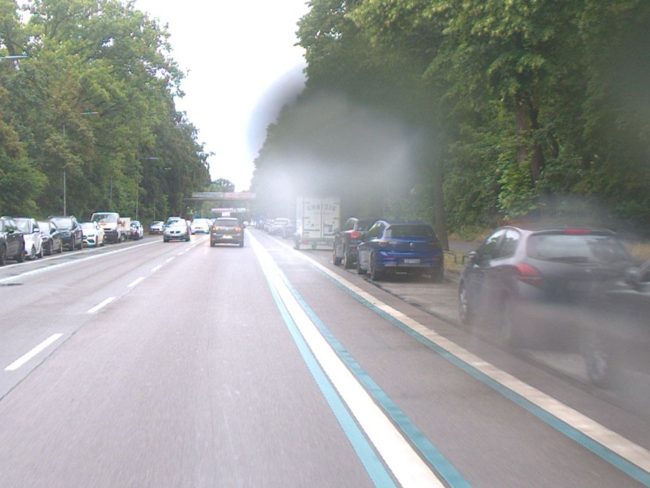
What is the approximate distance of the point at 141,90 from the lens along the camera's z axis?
250 ft

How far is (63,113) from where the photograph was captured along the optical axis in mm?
62177

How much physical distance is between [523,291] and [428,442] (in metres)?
5.71

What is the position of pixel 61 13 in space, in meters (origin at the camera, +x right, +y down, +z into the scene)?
(-18.74, -15.65, 69.94)

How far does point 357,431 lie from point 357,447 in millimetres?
460

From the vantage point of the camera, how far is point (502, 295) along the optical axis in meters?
12.6

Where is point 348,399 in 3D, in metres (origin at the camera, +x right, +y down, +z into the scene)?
(0.20, 1.24, 8.54)

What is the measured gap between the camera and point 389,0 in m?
24.4

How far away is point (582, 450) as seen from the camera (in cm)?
681

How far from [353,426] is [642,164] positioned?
1050 inches

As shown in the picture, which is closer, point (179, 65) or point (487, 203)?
point (487, 203)

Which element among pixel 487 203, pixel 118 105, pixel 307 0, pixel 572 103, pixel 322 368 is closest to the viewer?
pixel 322 368

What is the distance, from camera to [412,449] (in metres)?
6.72

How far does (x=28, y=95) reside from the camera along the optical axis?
201ft

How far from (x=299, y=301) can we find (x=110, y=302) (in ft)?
10.9

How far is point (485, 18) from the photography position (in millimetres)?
23335

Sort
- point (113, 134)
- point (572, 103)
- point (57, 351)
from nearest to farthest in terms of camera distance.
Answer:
1. point (57, 351)
2. point (572, 103)
3. point (113, 134)

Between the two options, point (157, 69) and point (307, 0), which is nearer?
point (307, 0)

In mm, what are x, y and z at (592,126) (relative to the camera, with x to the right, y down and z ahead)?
(8242, -3483, 31878)

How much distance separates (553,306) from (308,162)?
67.3 meters

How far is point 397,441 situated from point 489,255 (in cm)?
781

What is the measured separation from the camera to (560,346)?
1245cm
